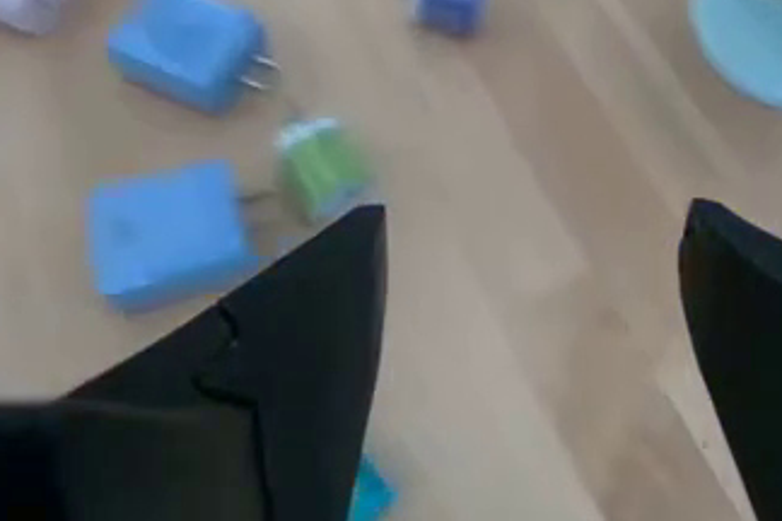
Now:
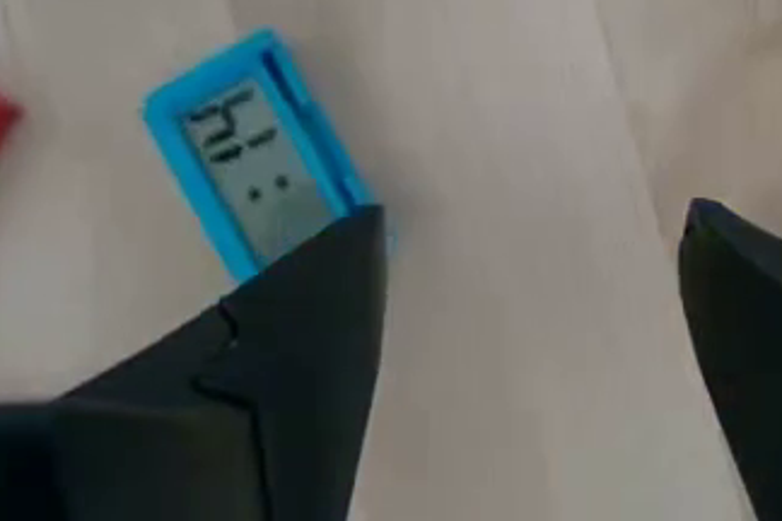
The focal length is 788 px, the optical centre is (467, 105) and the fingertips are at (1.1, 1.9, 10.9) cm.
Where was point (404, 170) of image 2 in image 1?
[398, 453]
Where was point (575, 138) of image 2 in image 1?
[502, 405]
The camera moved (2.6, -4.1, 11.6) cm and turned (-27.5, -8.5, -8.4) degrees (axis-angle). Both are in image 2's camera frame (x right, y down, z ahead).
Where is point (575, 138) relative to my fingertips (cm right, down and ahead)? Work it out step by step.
In image 1: (502, 405)
Lens distortion: small
Corrected for the turn = (502, 405) rotated by (27.5, 8.5, 8.4) degrees = (602, 25)
Parallax in y = 25 - 138 = -113 px
Pixels from centre = 25 - 105 = -80 px
Depth = (focal length * move down - pixels from centre * move ahead) / parallax = (788 * (-4.1) - (-80) * 11.6) / (-113) = (-3230.8 - (-928)) / (-113) = -2302.8 / (-113) = 20.4 cm
Right of the camera = (x - centre x) * depth / focal length = (575 - 467) * 20.4 / 788 = 2.8 cm
Down from the camera = (y - centre y) * depth / focal length = (138 - 105) * 20.4 / 788 = 0.9 cm
Offset = (right, down, depth) - fingertips = (2.8, 0.9, 20.4) - (1.1, 1.9, 10.9) = (1.7, -1.0, 9.5) cm
Between the fingers? no
